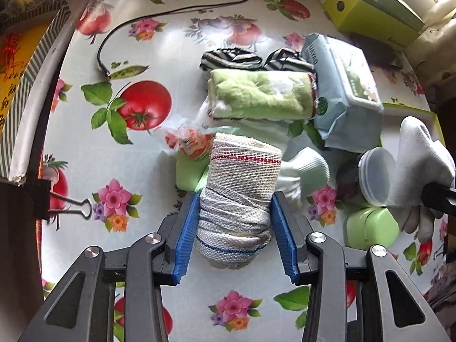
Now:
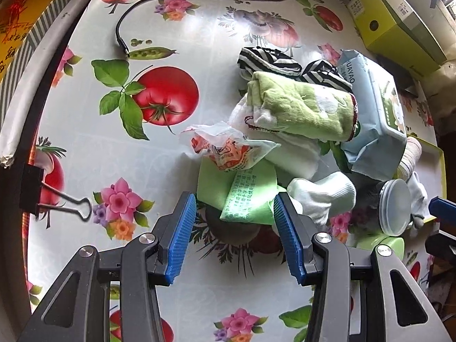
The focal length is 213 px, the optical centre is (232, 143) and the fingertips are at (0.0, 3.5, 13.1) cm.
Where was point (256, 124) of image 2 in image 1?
[214, 114]
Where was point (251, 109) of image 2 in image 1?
[210, 103]
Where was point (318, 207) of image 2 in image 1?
[286, 181]
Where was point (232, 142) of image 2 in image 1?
[196, 133]
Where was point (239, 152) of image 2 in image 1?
[204, 140]
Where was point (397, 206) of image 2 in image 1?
[381, 175]
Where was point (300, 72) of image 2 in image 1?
[261, 64]
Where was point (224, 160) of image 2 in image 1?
[192, 150]
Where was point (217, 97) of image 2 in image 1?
[188, 99]
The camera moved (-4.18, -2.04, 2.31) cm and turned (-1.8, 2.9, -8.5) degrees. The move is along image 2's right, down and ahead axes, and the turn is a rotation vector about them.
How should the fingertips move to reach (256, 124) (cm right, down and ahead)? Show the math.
In image 1: (214, 114)
Lens distortion: small
Without the rotation = (214, 114) rotated by (1.8, -2.9, 8.5) degrees = (208, 104)
Parallax in x = 208 - 256 = -48 px
Pixels from centre = 208 - 232 = -24 px
Depth = (focal length * move right - pixels from centre * move ahead) / parallax = (213 * (-4.18) - (-24) * 2.31) / (-48) = (-890.34 - (-55.44)) / (-48) = -834.9 / (-48) = 17.4 cm
Right of the camera = (x - centre x) * depth / focal length = (256 - 232) * 17.4 / 213 = 2.0 cm
Down from the camera = (y - centre y) * depth / focal length = (124 - 143) * 17.4 / 213 = -1.6 cm
From the fingertips = (right, down, depth) - fingertips = (2.0, -1.6, 17.4) - (0.0, 3.5, 13.1) = (2.0, -5.1, 4.3) cm
Between the fingers? no
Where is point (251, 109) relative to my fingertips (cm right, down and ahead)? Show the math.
In image 1: (210, 103)
Lens distortion: small
Without the rotation = (210, 103) rotated by (1.8, -2.9, 8.5) degrees = (206, 92)
Parallax in x = 206 - 251 = -45 px
Pixels from centre = 206 - 232 = -26 px
Depth = (focal length * move right - pixels from centre * move ahead) / parallax = (213 * (-4.18) - (-26) * 2.31) / (-45) = (-890.34 - (-60.06)) / (-45) = -830.28 / (-45) = 18.5 cm
Right of the camera = (x - centre x) * depth / focal length = (251 - 232) * 18.5 / 213 = 1.7 cm
Down from the camera = (y - centre y) * depth / focal length = (109 - 143) * 18.5 / 213 = -3.0 cm
From the fingertips = (right, down, depth) - fingertips = (1.7, -3.0, 18.5) - (0.0, 3.5, 13.1) = (1.7, -6.5, 5.4) cm
Between the fingers? no
